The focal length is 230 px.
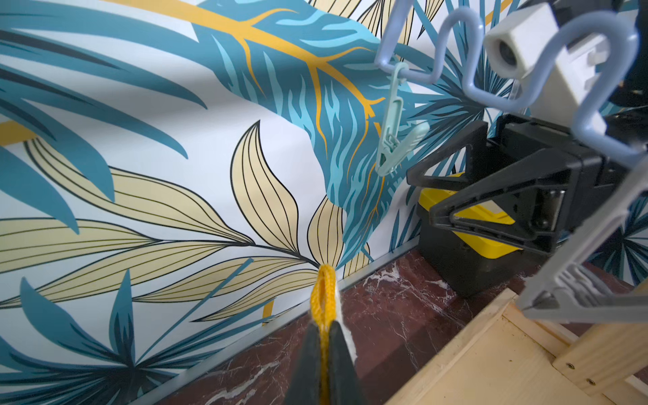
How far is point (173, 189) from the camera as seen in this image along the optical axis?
0.887ft

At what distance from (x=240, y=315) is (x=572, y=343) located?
50.8 centimetres

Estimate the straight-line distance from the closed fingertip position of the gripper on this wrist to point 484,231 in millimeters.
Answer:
143

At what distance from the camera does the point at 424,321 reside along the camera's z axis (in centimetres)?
41.5

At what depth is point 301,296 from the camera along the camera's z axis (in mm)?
477

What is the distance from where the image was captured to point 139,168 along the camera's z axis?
244 mm

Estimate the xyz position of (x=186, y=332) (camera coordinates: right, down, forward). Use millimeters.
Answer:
(-221, 198, 363)

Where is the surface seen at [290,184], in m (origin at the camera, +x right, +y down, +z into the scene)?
(-0.052, -0.025, 0.352)

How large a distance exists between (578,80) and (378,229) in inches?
15.95

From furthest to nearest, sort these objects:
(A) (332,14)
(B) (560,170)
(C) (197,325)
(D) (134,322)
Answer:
(C) (197,325) > (D) (134,322) > (A) (332,14) > (B) (560,170)

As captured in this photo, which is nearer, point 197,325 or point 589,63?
point 589,63

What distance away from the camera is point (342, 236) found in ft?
1.53

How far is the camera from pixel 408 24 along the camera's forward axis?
0.34m

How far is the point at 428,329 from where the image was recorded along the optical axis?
0.40m

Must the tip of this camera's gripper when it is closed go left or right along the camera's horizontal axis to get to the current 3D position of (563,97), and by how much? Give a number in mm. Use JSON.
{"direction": "right", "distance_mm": 154}

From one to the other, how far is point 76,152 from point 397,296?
0.51 metres

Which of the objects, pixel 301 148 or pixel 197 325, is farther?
pixel 197 325

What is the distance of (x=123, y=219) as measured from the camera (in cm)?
25.6

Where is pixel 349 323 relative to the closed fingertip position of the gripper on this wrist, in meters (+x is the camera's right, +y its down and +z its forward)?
(0.048, 0.161, 0.326)

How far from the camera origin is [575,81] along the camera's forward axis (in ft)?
0.44

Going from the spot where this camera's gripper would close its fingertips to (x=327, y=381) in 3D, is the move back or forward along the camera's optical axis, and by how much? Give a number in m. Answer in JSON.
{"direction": "back", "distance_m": 0.024}

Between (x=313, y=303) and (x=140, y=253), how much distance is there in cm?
28.3

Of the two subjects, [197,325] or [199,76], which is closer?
[199,76]

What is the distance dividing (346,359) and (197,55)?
0.28m

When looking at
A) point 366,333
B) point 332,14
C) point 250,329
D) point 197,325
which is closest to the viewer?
point 332,14

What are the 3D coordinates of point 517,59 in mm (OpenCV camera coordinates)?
(123, -85, 143)

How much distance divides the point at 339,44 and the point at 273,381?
47.6cm
